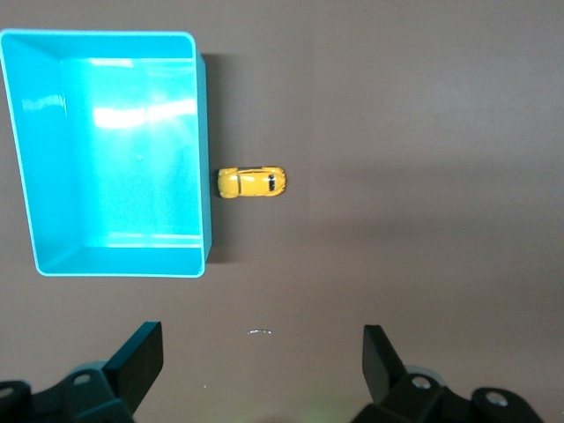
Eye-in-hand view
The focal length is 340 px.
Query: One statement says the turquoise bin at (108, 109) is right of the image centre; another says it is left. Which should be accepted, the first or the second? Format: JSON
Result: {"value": "the second"}
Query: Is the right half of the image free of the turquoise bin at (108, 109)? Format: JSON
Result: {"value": "yes"}
